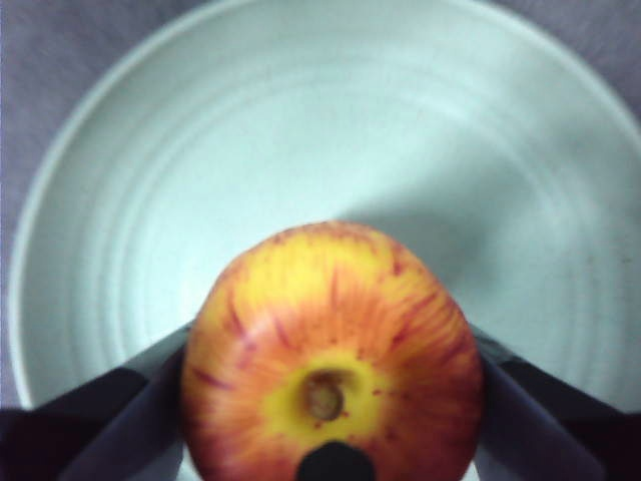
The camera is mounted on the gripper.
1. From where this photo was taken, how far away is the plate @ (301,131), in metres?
0.151 metres
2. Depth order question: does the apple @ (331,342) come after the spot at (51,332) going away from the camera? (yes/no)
No
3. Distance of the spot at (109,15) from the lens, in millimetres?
162 millimetres
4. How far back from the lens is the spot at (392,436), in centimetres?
8.5 centimetres
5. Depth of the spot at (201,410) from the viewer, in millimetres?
86 millimetres
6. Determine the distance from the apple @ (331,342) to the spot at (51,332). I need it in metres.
0.105 metres
